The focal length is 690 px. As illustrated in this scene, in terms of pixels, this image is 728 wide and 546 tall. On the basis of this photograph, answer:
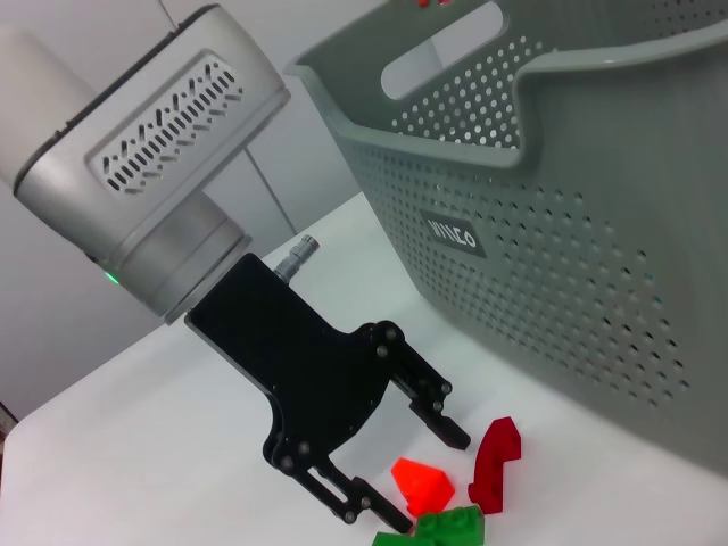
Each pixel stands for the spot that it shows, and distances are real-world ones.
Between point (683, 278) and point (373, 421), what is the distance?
246 mm

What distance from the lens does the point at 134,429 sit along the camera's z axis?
568mm

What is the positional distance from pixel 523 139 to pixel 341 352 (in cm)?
13.8

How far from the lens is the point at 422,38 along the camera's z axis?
1.656 feet

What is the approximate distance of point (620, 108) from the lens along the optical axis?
0.20m

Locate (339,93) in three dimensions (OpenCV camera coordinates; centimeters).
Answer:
(-2.2, -12.7, 48.2)

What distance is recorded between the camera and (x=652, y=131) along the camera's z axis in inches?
7.87

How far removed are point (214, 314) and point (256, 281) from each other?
0.077 ft

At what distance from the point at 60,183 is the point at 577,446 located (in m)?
0.26

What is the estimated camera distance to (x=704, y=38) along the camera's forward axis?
0.17m

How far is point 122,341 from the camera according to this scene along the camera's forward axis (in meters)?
0.82

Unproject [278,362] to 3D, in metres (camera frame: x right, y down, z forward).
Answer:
(-0.043, 0.040, 0.316)

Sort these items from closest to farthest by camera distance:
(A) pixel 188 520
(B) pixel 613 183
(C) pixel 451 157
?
(B) pixel 613 183, (C) pixel 451 157, (A) pixel 188 520

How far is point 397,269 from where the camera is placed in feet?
1.92

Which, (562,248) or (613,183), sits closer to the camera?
(613,183)

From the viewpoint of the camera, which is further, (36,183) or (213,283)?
(213,283)

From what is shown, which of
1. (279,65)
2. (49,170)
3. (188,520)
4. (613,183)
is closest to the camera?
(613,183)

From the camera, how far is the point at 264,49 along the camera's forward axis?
770 millimetres

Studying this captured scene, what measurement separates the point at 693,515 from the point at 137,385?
0.49 meters

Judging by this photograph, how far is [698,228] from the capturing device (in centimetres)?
21.2

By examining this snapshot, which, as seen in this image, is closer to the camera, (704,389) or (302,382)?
(704,389)

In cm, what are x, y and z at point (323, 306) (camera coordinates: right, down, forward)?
(-4.1, 2.7, 59.2)

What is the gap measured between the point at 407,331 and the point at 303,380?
0.614ft
